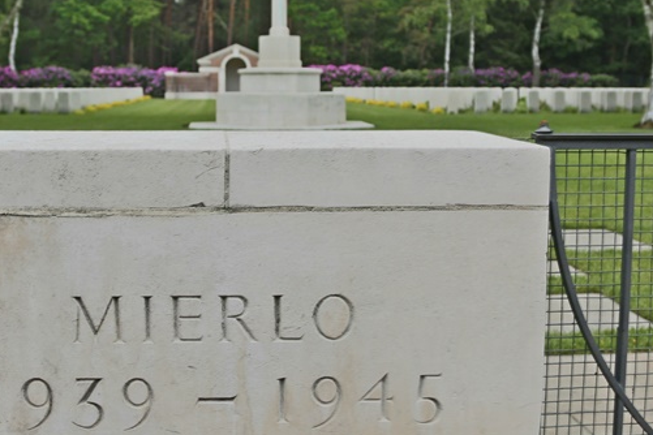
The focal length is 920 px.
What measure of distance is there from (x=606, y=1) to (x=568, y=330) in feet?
146

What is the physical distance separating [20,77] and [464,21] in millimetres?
20400

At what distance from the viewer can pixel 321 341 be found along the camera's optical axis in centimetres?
249

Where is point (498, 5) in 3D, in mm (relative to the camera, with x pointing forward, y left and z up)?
(46416, -8500, 10562)

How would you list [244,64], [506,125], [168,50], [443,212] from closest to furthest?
[443,212] → [506,125] → [244,64] → [168,50]

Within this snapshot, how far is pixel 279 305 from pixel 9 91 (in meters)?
26.4

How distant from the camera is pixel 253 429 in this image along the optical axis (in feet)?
8.22

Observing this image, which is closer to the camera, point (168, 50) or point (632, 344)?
point (632, 344)

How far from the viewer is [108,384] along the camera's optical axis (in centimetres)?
245

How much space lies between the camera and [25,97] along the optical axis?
1057 inches

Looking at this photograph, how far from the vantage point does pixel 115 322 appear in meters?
2.43

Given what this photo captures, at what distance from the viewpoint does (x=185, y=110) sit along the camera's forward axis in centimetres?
2842

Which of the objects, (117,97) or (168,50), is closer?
(117,97)

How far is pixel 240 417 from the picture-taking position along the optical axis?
250 cm

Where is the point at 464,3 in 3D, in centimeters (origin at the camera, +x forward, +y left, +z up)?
(3848, -568, 889)

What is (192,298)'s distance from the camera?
2.43 metres

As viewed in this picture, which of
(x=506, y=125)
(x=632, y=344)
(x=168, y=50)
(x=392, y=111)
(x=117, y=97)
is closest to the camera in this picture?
(x=632, y=344)

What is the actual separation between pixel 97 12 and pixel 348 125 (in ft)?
104

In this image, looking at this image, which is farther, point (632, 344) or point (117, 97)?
point (117, 97)

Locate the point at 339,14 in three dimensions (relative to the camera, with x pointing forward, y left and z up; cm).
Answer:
(5156, -70, 1138)

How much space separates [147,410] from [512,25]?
47.3 metres

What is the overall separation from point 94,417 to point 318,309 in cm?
67

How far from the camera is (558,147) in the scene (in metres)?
2.70
